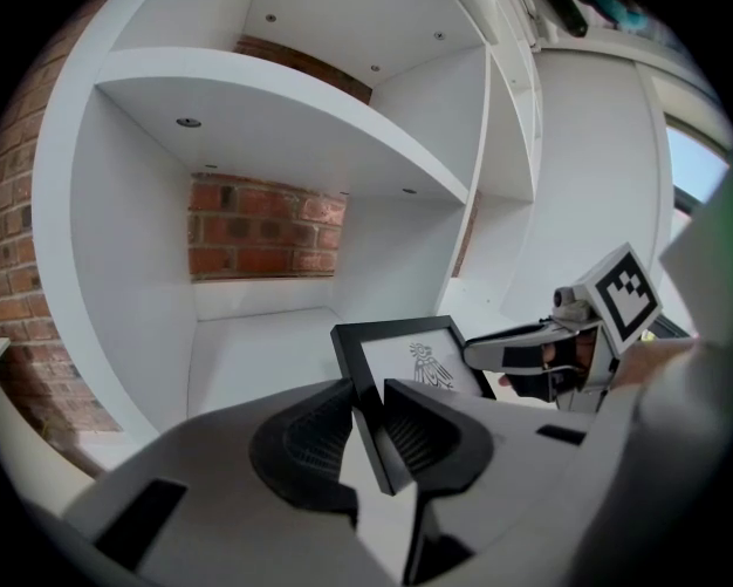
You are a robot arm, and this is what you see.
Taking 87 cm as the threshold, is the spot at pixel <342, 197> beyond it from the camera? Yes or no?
no
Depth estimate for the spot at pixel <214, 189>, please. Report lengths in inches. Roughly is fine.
approx. 9 in
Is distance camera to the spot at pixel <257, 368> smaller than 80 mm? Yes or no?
no
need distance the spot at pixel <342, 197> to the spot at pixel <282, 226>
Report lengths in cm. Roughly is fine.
approx. 16 cm
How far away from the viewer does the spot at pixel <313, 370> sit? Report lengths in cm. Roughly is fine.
approx. 21 cm
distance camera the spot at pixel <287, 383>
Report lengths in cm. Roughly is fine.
approx. 19 cm
